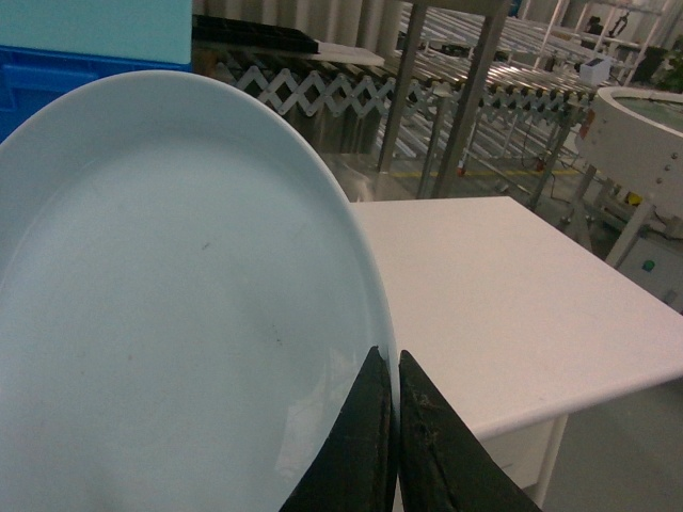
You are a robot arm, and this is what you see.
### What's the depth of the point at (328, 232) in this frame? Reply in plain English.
Its depth is about 105 millimeters.

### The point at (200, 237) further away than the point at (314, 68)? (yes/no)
No

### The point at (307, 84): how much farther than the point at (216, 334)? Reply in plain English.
Approximately 1510 millimeters.

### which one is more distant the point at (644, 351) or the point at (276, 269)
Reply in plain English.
That would be the point at (644, 351).

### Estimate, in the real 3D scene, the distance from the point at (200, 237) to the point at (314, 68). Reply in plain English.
Estimated: 1684 millimeters.

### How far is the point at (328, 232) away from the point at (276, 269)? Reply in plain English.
About 24 millimeters apart.

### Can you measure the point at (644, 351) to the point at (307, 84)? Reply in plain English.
Around 1440 millimeters, point to point.

